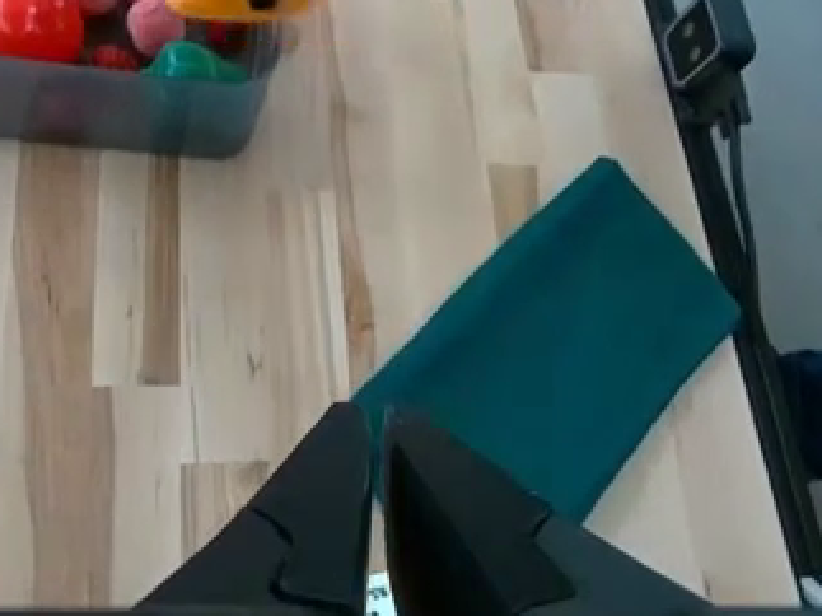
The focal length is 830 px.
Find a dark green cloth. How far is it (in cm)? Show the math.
Location: (548, 362)
Edges: (475, 275), (641, 437)
Apparent size = √((641 - 475)² + (437 - 275)²) = 232 px
Real size ≈ 12.2 cm
Depth = focal length × real size / apparent size = 830 × 12.2 / 232 = 43.6 cm
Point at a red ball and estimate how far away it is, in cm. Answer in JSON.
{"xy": [29, 14], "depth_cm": 43.6}
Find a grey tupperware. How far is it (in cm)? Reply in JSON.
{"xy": [16, 100], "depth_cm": 41.7}
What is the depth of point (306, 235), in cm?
46.1
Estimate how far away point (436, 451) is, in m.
0.089
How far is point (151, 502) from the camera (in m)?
0.396
